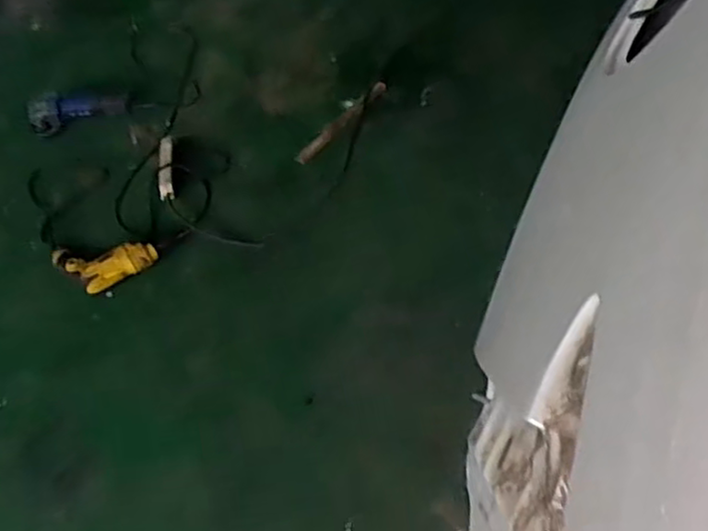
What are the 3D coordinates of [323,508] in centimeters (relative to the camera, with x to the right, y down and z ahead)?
(-5.4, 42.2, 122.7)

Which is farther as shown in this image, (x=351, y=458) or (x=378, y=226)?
(x=378, y=226)

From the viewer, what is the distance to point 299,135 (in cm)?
182.8

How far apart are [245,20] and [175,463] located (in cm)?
148.4

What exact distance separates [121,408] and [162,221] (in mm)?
467

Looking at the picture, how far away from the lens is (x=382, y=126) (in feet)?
5.906

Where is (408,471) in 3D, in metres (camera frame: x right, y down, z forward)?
(0.094, 0.354, 1.212)

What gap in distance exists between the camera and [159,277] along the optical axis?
1567mm

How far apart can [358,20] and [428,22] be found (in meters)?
0.224

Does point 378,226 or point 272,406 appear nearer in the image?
point 272,406

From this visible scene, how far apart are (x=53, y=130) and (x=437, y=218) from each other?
1048mm

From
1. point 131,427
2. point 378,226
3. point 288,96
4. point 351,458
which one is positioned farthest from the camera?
point 288,96

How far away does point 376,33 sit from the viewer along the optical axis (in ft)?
6.886

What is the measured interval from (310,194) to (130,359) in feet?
1.841

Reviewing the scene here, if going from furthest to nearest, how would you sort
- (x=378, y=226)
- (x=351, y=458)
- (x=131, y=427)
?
(x=378, y=226), (x=131, y=427), (x=351, y=458)

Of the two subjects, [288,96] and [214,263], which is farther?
[288,96]

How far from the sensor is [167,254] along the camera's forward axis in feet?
5.226

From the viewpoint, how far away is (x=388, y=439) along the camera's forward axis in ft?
4.084

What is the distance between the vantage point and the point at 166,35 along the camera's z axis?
2155 mm

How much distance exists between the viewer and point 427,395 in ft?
4.172

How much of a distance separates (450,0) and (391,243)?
3.219 ft

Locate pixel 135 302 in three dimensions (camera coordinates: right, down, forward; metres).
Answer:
(-0.475, 0.081, 1.530)

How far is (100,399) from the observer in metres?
1.428
